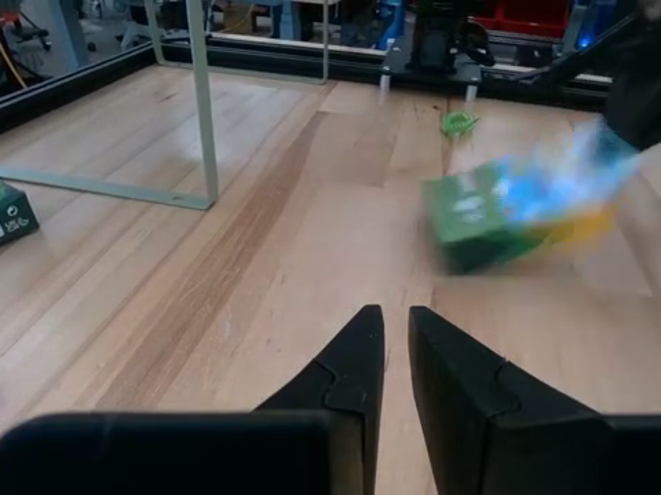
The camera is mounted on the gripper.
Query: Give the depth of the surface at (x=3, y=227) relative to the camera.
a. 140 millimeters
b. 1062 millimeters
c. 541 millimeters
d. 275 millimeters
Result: d
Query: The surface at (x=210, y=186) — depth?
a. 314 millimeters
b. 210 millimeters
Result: a
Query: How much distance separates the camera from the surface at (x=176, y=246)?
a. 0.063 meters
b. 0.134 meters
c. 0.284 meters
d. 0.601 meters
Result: c
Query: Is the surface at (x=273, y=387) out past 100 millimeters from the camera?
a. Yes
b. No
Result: a
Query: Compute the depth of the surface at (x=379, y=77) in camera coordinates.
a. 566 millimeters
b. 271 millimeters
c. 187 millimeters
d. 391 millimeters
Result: a
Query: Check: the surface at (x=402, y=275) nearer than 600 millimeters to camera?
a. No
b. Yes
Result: b
